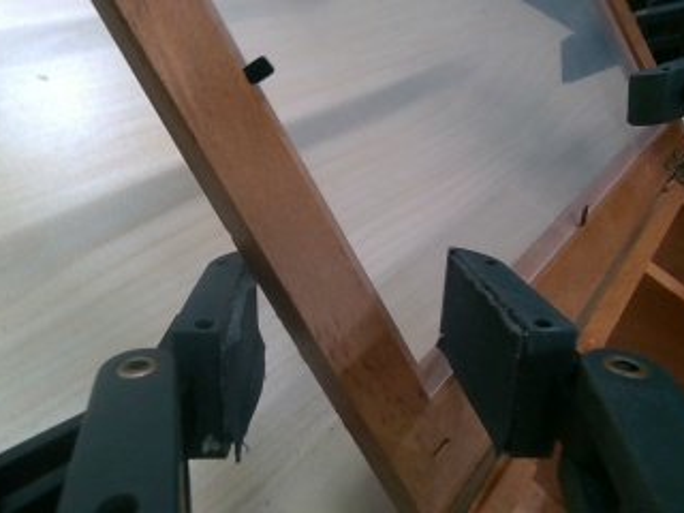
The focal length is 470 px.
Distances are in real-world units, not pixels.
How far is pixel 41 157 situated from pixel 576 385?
0.666 ft

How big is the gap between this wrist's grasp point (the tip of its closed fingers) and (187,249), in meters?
0.089

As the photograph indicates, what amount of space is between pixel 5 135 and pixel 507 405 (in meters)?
0.213

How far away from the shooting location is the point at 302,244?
3.28 inches

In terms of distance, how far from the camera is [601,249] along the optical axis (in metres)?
0.163

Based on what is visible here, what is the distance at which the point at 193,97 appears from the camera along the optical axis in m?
0.075

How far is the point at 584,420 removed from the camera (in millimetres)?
65

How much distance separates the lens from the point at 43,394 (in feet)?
0.427

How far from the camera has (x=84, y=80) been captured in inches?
8.60

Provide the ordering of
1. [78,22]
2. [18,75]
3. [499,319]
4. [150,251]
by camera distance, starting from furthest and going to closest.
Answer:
[78,22]
[18,75]
[150,251]
[499,319]

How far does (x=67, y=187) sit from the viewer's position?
0.581 feet

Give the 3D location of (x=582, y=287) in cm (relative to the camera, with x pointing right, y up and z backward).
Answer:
(7.1, -0.9, -14.3)

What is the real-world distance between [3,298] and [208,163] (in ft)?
0.381

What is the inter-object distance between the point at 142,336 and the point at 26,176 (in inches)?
3.38

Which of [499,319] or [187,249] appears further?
[187,249]

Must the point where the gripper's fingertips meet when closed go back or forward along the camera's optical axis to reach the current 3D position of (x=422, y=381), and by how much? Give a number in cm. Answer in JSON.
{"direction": "back", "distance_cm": 1.9}

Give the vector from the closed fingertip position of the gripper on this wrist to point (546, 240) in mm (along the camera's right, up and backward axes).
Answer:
(63, 13, -36)

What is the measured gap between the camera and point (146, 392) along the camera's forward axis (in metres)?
0.060

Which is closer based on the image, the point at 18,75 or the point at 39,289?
the point at 39,289

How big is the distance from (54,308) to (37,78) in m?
0.130

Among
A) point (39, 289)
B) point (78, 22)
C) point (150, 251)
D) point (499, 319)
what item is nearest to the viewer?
point (499, 319)

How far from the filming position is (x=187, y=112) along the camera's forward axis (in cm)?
7.4

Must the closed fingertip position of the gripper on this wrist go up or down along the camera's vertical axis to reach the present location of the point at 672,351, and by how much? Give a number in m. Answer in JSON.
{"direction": "down", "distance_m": 0.027}

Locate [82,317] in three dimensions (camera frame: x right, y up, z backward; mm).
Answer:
(-86, -20, -148)

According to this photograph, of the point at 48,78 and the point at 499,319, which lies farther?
the point at 48,78

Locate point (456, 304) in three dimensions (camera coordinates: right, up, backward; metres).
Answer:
(0.022, -0.009, -0.091)

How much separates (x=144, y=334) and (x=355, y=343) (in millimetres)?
95
